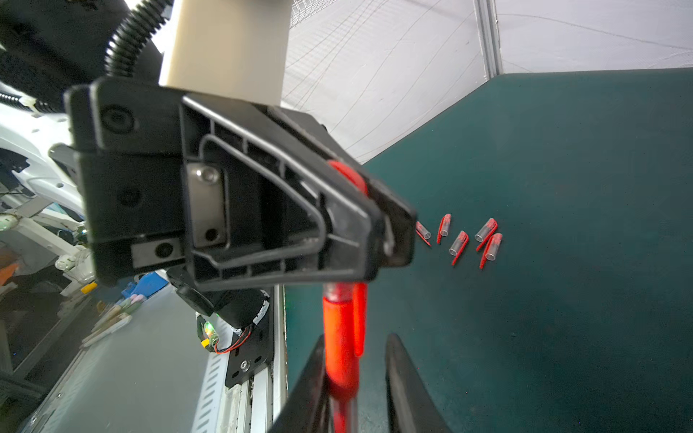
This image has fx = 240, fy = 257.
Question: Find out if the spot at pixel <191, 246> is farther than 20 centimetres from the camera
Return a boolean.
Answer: False

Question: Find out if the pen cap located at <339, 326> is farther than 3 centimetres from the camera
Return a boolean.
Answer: True

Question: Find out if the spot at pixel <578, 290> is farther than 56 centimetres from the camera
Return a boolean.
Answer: False

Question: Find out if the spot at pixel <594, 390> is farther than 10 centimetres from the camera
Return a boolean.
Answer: True

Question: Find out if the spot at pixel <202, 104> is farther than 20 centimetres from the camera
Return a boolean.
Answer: False

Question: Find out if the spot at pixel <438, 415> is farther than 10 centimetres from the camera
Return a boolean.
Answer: False

